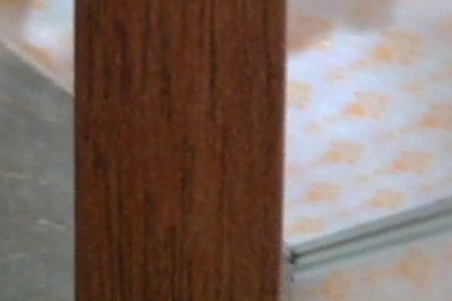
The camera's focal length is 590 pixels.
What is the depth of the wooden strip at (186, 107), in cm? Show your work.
Physical size ≈ 1.8 cm
Edge pixels: (76, 107), (282, 107)
Size in pixels = 282 - 76 = 206 px
Distance = focal length · physical size / size in pixels = 590 · 1.8 / 206 = 5.2 cm
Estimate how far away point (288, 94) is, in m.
0.655
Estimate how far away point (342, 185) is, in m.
0.806
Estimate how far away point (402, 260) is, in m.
0.858
